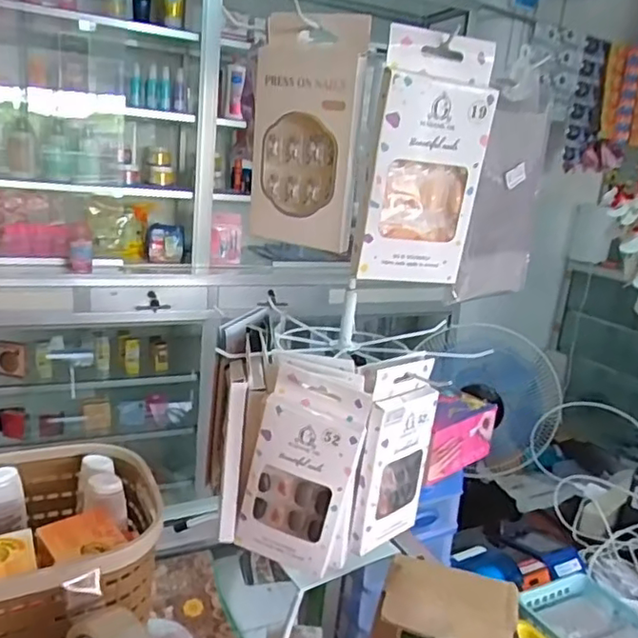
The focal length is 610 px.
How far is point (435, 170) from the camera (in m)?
0.358
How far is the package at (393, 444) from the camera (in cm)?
45.9
